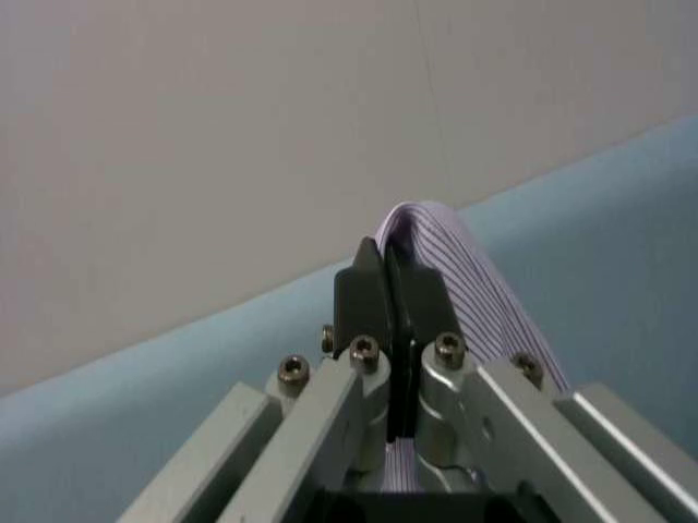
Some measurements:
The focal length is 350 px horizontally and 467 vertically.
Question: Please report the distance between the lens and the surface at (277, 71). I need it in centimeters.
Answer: Somewhere near 47.8 centimeters.

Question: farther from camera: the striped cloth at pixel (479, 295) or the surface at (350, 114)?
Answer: the surface at (350, 114)

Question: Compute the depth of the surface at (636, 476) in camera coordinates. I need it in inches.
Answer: It's roughly 2.5 inches from the lens.

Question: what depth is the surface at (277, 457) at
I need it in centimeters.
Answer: 6.6 centimeters.

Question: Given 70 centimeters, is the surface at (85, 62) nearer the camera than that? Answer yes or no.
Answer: yes

